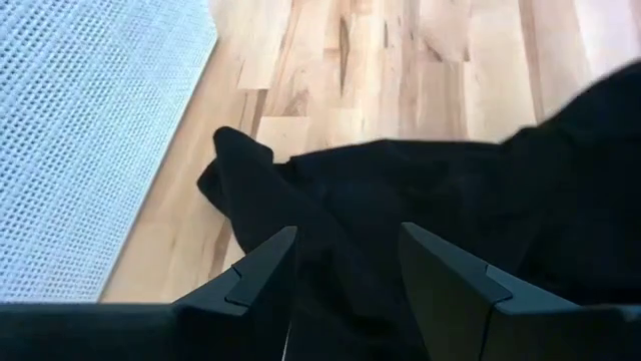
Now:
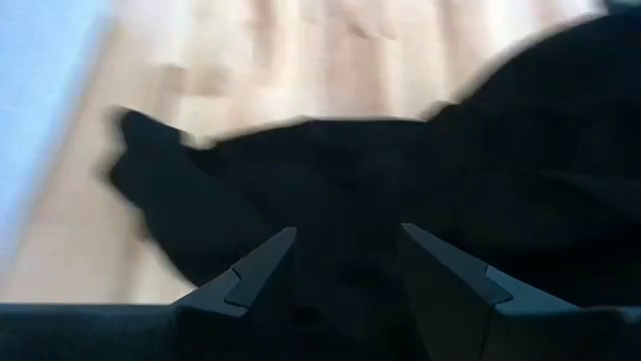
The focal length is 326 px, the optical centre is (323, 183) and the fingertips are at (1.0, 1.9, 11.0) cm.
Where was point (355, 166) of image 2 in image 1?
[431, 188]
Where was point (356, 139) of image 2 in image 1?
[432, 161]
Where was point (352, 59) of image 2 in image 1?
[428, 82]
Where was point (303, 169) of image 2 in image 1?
[380, 189]
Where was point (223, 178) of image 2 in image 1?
[305, 191]
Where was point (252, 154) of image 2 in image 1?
[331, 172]
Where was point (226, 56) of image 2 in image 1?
[308, 80]
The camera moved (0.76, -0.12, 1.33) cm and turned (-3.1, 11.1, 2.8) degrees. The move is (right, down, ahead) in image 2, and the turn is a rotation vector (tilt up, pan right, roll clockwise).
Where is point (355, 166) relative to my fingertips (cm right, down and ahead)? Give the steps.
In image 1: (431, 188)
Lens distortion: small
With the camera's turn undone = (431, 188) rotated by (3.1, -11.1, -2.8) degrees = (364, 167)
Shift in x = 364 − 355 = 9 px, too small to triangulate
Depth ≈ 22.2 cm
Right of the camera = (x − centre x) × depth / focal length = (355 − 323) × 22.2 / 326 = 2.2 cm
Down from the camera = (y − centre y) × depth / focal length = (166 − 183) × 22.2 / 326 = -1.2 cm
Offset = (right, down, depth) − fingertips = (2.2, -1.2, 22.2) − (1.0, 1.9, 11.0) = (1.2, -3.1, 11.2) cm
Between the fingers? no
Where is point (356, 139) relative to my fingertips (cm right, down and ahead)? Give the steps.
In image 1: (432, 161)
Lens distortion: small
With the camera's turn undone = (432, 161) rotated by (3.1, -11.1, -2.8) degrees = (364, 141)
Shift in x = 364 − 356 = 8 px, too small to triangulate
Depth ≈ 23.5 cm
Right of the camera = (x − centre x) × depth / focal length = (356 − 323) × 23.5 / 326 = 2.4 cm
Down from the camera = (y − centre y) × depth / focal length = (139 − 183) × 23.5 / 326 = -3.2 cm
Offset = (right, down, depth) − fingertips = (2.4, -3.2, 23.5) − (1.0, 1.9, 11.0) = (1.4, -5.1, 12.5) cm
Between the fingers? no
